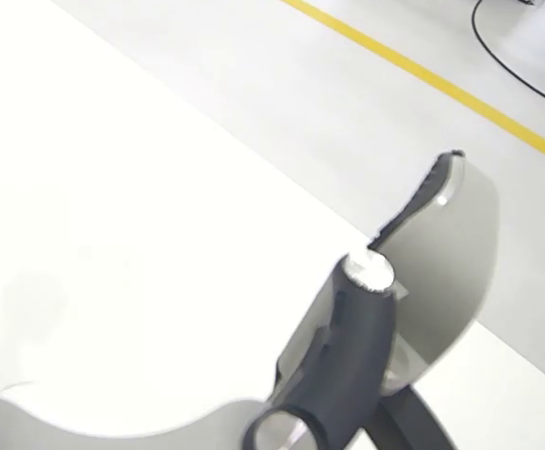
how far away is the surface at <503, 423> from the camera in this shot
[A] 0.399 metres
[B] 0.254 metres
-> [A] 0.399 metres
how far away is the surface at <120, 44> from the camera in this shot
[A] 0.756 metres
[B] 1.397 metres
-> [B] 1.397 metres
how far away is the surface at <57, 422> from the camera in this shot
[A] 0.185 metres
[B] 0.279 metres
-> [B] 0.279 metres
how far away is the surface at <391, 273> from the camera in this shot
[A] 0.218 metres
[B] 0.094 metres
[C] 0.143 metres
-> [B] 0.094 metres
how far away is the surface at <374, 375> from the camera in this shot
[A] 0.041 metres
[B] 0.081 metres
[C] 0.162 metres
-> [B] 0.081 metres
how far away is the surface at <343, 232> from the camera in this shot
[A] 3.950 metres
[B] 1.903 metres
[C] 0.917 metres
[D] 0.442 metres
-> [D] 0.442 metres
